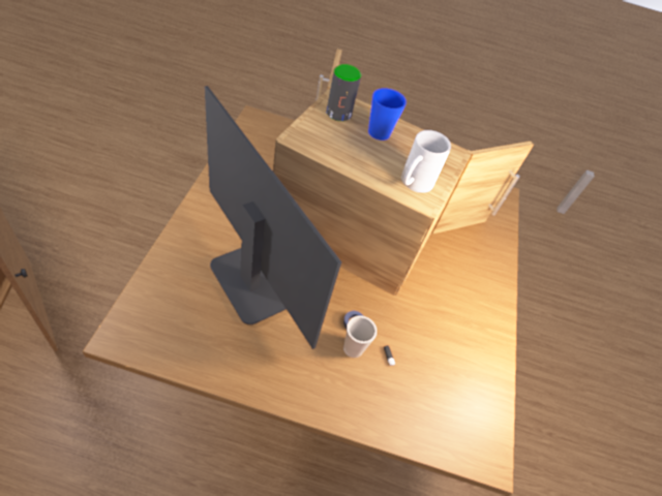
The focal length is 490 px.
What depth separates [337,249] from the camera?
4.212ft

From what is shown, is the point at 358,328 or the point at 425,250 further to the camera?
the point at 425,250

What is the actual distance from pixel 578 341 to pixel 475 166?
1203 millimetres

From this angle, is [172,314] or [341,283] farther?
[341,283]

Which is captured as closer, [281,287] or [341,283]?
[281,287]

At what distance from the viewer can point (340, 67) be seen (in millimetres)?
1135

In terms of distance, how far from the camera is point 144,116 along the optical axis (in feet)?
8.100

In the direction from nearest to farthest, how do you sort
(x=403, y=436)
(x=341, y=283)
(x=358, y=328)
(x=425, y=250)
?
(x=403, y=436) → (x=358, y=328) → (x=341, y=283) → (x=425, y=250)

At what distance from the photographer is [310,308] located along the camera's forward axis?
99.3 cm

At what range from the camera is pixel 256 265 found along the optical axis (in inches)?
44.98

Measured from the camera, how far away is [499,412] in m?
1.145

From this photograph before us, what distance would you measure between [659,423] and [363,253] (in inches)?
59.02

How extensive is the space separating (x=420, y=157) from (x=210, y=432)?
3.732ft

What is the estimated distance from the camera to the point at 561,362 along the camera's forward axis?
1.976 metres

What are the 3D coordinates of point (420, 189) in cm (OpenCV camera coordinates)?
(20.1, -13.1, 109.2)

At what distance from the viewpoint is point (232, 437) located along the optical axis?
5.224 feet

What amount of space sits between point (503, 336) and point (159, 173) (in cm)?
168.1

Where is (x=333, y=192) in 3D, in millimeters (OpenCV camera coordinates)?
(6, -131, 1148)

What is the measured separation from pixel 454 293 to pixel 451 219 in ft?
0.759

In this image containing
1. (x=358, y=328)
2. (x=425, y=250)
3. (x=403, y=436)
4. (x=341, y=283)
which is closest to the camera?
(x=403, y=436)

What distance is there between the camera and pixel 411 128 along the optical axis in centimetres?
123.8

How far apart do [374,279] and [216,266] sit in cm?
41.5

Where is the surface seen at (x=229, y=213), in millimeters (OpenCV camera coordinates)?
(-257, -87, 1228)
